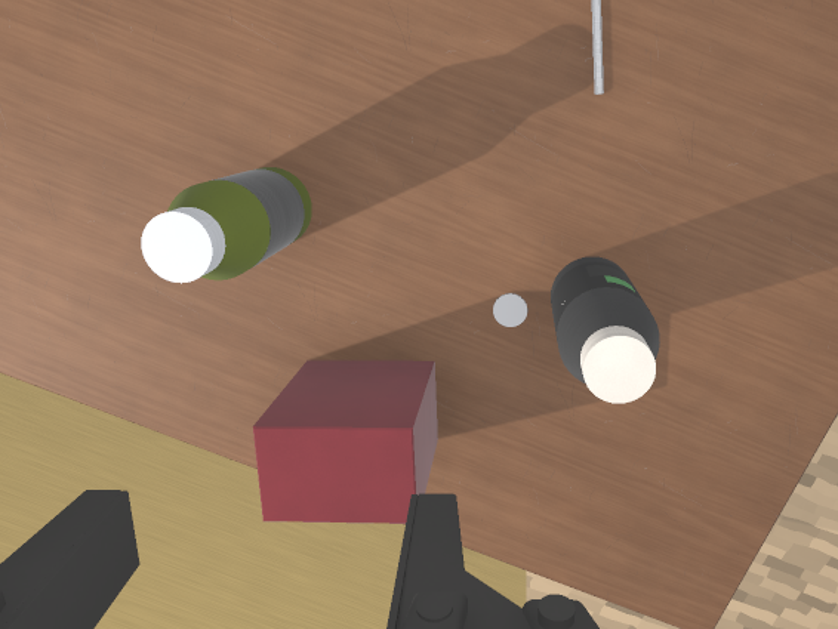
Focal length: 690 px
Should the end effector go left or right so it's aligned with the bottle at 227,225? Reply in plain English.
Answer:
From the hand's current position, the bottle at 227,225 is to the left.
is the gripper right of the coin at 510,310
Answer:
No.
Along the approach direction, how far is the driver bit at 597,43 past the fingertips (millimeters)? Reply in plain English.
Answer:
In the gripper's forward direction, the gap from the tips to the driver bit at 597,43 measures 278 mm.
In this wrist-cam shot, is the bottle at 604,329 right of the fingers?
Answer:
Yes.
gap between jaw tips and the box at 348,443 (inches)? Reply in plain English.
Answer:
The box at 348,443 is located 8.5 in from the end effector's fingertips.
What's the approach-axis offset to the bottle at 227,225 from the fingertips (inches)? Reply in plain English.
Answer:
The gripper's remaining advance to be level with the bottle at 227,225 is 7.5 in.
